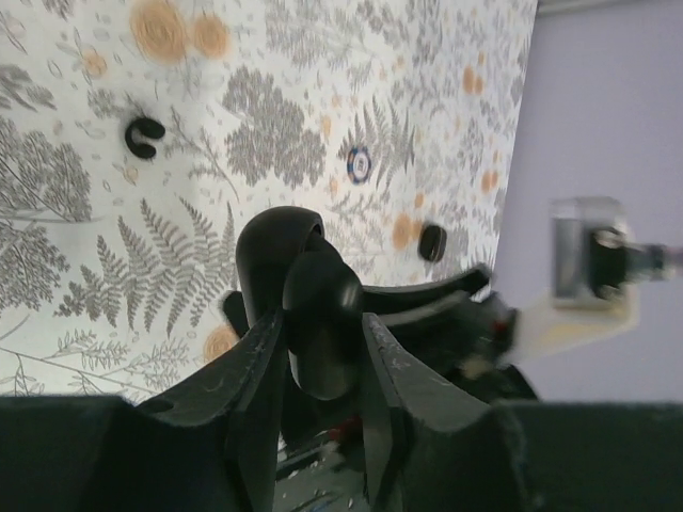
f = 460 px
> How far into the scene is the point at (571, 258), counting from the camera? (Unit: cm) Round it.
16cm
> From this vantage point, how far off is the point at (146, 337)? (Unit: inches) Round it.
13in
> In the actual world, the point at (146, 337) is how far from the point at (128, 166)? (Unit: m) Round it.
0.12m
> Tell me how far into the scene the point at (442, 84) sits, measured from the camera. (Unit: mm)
613mm
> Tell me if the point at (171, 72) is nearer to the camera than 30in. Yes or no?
yes
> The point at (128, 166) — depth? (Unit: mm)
291mm
